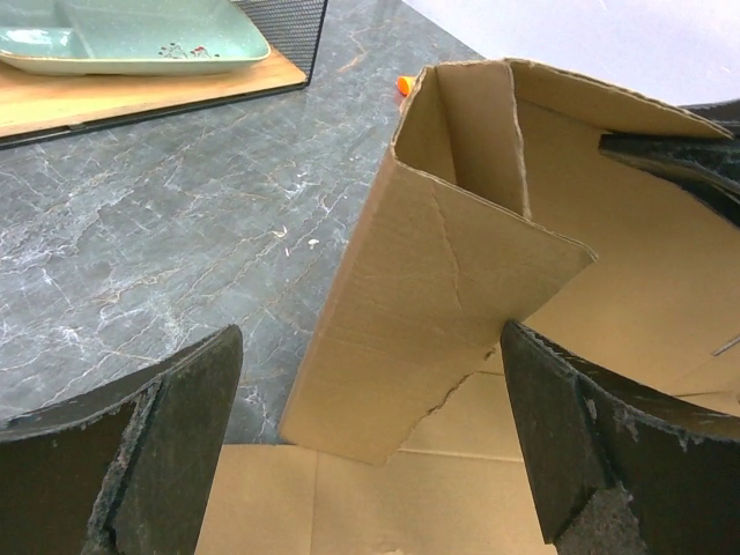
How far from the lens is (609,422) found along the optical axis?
82 millimetres

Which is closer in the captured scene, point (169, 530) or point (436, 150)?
point (169, 530)

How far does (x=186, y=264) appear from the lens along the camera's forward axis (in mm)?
288

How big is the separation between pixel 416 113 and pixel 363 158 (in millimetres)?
295

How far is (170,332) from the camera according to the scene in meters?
0.256

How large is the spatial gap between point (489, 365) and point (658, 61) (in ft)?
1.746

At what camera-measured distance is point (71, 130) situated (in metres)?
0.323

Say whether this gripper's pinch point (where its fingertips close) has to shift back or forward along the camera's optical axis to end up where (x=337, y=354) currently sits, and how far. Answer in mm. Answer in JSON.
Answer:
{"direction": "forward", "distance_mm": 25}

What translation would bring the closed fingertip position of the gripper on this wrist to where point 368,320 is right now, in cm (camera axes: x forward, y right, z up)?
(0.7, -0.1, 0.4)

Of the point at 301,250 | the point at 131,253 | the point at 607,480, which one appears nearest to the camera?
the point at 607,480

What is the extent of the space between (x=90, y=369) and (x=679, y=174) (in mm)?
270

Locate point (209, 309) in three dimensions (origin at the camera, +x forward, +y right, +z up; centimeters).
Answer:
(27.3, -10.1, -1.8)

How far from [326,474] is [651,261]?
0.187 m

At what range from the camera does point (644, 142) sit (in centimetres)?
14.3

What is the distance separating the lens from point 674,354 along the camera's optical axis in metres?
0.257

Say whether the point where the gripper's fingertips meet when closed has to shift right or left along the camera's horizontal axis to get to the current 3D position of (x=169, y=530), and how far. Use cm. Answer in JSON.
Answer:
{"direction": "left", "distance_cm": 4.3}

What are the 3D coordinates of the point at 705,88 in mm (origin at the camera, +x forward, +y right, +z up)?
(569, 417, 242)

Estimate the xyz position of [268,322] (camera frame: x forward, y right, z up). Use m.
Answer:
(0.281, -0.067, -0.027)

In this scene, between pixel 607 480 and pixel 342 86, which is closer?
pixel 607 480

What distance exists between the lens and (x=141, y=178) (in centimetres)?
32.1

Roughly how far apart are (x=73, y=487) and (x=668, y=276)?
0.232 meters

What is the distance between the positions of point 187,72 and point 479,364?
1.158ft

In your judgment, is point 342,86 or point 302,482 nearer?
point 302,482

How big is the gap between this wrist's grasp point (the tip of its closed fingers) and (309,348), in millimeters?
45

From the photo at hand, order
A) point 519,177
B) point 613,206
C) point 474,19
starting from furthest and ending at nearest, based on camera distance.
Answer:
point 474,19 → point 613,206 → point 519,177

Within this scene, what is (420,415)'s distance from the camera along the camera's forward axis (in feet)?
0.643

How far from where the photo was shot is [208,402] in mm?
119
